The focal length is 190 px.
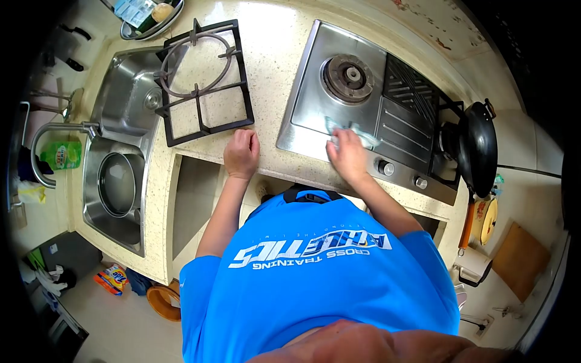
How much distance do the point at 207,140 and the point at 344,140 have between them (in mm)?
337

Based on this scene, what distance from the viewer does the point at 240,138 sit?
39.3 cm

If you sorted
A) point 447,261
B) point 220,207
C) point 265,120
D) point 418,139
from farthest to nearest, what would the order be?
point 447,261, point 418,139, point 265,120, point 220,207

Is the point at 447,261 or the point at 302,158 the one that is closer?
the point at 302,158

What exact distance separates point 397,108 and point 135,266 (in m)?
1.028

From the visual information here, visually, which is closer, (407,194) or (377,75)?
(377,75)

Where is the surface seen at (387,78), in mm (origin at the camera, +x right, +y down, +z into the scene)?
(294, -340, 452)

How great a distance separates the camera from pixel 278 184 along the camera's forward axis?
1.252 meters

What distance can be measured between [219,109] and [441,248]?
1041mm

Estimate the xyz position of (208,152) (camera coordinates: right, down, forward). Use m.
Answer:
(-0.214, -0.089, 0.433)

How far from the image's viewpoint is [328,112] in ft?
1.492

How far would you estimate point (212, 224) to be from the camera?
365 millimetres

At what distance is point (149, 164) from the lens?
40.4cm

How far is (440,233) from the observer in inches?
24.53

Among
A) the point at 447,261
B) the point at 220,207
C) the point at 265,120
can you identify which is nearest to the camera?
the point at 220,207

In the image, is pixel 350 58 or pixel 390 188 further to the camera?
pixel 390 188

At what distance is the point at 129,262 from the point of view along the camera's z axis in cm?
43.2

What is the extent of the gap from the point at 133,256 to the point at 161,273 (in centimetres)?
12.4

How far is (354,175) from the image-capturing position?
40.6cm

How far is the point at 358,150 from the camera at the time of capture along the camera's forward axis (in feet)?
1.343

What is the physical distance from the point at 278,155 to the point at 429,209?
59.8 centimetres

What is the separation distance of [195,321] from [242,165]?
32.1 cm

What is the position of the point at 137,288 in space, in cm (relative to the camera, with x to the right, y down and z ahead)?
(-143.2, 93.2, 106.3)
